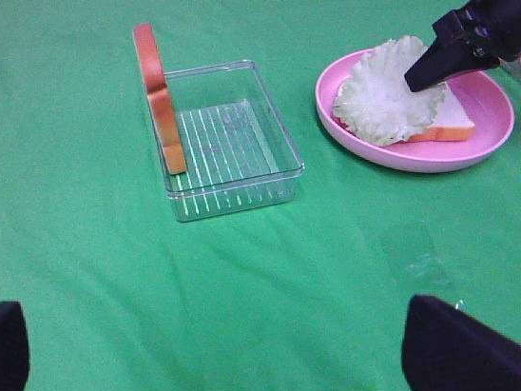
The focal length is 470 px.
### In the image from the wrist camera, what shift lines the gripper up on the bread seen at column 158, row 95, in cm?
4.7 cm to the left, then 1.6 cm up.

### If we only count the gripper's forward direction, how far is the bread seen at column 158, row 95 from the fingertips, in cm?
Approx. 33.4 cm.

